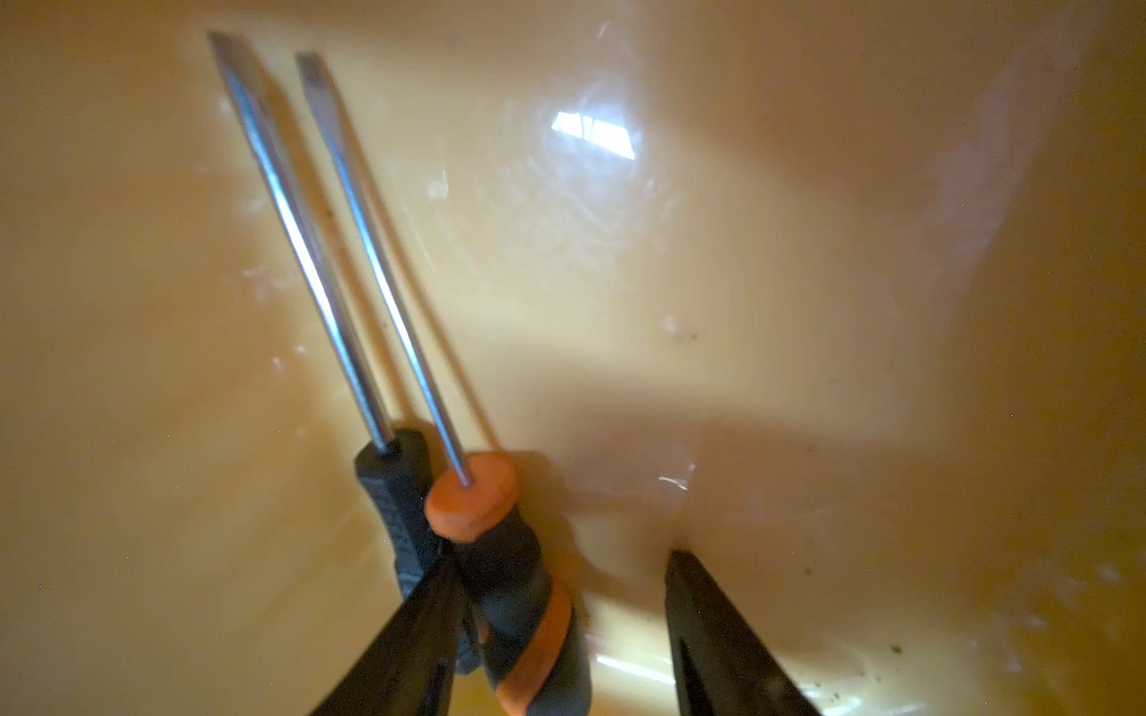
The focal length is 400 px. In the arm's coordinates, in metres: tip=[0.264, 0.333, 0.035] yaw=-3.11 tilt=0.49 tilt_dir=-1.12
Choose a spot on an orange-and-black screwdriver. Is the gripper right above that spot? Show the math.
Orange-and-black screwdriver: at (516, 595)
Spot straight below the gripper: (569, 570)
Error right in the image: about -0.009 m
Error up in the image: about 0.001 m
Image right, in the arm's axes = (cos(yaw), sin(yaw)) = (cos(-3.11), sin(-3.11)) = (-1.000, -0.032)
Image up, in the arm's axes = (-sin(yaw), cos(yaw)) = (0.032, -1.000)
Move = error right * image right + error up * image up = -0.009 * (-1.000, -0.032) + 0.001 * (0.032, -1.000) = (0.009, -0.001) m
Target = tip + move = (0.264, 0.333) + (0.009, -0.001) = (0.273, 0.332) m
Length of the move = sqrt(0.009^2 + (-0.001)^2) = 0.009 m
Lined up (within 0.02 m)? 0.009 < 0.02, so yes
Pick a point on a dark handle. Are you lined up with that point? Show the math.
Dark handle: at (398, 489)
Spot straight below the gripper: (569, 570)
Error right in the image: about -0.035 m
Error up in the image: about 0.022 m
Image right, in the arm's axes = (cos(yaw), sin(yaw)) = (cos(-3.11), sin(-3.11)) = (-1.000, -0.032)
Image up, in the arm's axes = (-sin(yaw), cos(yaw)) = (0.032, -1.000)
Move = error right * image right + error up * image up = -0.035 * (-1.000, -0.032) + 0.022 * (0.032, -1.000) = (0.036, -0.021) m
Target = tip + move = (0.264, 0.333) + (0.036, -0.021) = (0.300, 0.312) m
Length of the move = sqrt(0.036^2 + (-0.021)^2) = 0.042 m
Lined up (within 0.02 m)? 0.042 >= 0.02, so no
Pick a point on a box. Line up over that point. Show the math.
Box: at (774, 261)
Spot straight below the gripper: (569, 570)
Error right in the image: about 0.038 m
Error up in the image: about 0.065 m
Image right, in the arm's axes = (cos(yaw), sin(yaw)) = (cos(-3.11), sin(-3.11)) = (-1.000, -0.032)
Image up, in the arm's axes = (-sin(yaw), cos(yaw)) = (0.032, -1.000)
Move = error right * image right + error up * image up = 0.038 * (-1.000, -0.032) + 0.065 * (0.032, -1.000) = (-0.036, -0.066) m
Target = tip + move = (0.264, 0.333) + (-0.036, -0.066) = (0.228, 0.267) m
Length of the move = sqrt((-0.036)^2 + (-0.066)^2) = 0.075 m
Lined up before the move (within 0.02 m)? 0.075 >= 0.02, so no
